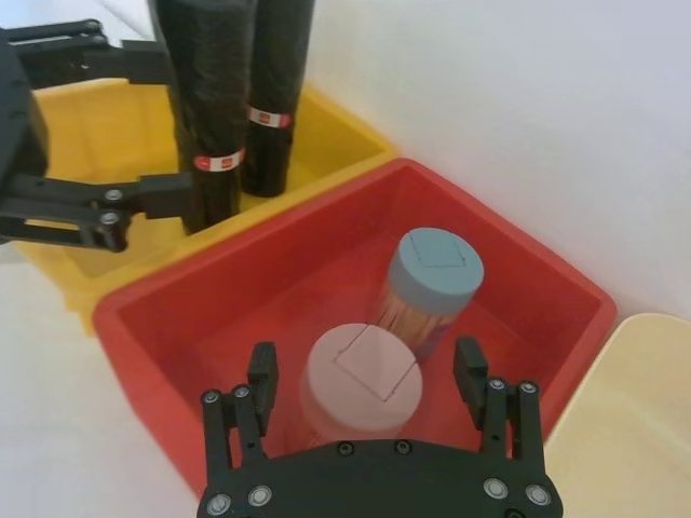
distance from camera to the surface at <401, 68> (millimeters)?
316
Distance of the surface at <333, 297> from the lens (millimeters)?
297
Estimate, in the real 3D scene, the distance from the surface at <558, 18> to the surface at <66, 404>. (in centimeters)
34.4
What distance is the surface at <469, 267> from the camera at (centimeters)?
23.1
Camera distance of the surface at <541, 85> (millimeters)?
261
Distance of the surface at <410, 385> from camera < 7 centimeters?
Nope.
